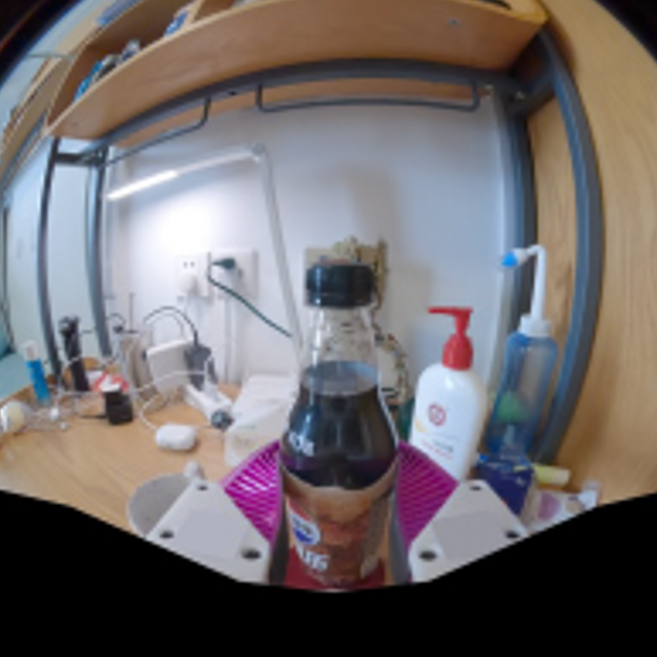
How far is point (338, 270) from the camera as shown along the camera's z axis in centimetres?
9.9

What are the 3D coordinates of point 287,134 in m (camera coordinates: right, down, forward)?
(-0.073, -0.333, 0.430)

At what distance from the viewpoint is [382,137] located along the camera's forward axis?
40.8 cm

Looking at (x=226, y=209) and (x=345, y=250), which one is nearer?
(x=345, y=250)

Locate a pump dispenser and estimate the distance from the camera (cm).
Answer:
[454, 393], 23.6 cm

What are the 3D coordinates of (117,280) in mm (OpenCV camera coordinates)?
(-503, -110, 568)

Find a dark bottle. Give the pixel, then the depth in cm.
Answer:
(338,437), 11.3 cm

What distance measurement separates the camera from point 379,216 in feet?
1.459

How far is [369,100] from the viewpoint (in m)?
0.291

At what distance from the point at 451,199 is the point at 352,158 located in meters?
0.173

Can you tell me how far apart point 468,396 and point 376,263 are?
16.9 cm

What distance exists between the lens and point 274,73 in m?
0.287

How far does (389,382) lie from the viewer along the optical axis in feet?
1.543

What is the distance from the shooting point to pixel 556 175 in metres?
0.263

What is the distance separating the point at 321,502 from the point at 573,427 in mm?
328

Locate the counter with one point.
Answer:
[90, 481]

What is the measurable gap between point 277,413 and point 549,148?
0.502 m

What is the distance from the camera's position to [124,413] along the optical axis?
375mm

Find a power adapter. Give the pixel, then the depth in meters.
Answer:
(192, 345), 0.460 meters

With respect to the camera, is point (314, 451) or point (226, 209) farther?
point (226, 209)

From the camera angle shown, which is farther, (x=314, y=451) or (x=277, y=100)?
(x=277, y=100)
